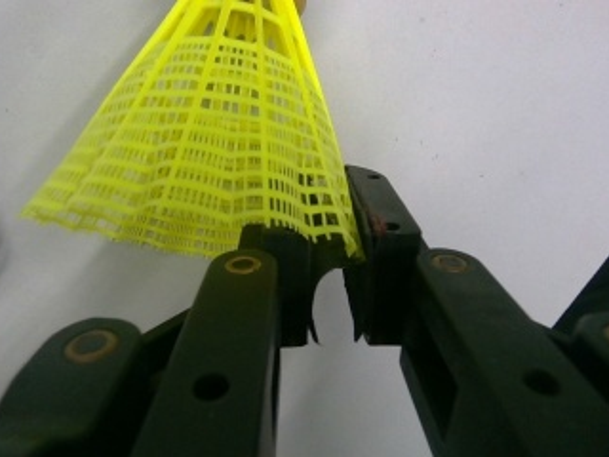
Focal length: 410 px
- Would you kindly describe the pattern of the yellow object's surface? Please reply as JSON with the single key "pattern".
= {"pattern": "open grid mesh"}
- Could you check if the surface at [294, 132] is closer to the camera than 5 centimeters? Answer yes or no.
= No
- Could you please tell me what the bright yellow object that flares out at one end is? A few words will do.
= A plastic shuttlecock
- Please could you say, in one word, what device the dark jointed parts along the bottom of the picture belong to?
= Gripper
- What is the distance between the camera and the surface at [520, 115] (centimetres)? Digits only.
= 12.6
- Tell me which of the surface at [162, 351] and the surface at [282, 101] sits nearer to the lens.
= surface at [162, 351]
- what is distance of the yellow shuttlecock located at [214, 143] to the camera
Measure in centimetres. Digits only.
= 8.4
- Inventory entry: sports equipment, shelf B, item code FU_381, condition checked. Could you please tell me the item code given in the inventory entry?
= FU_381
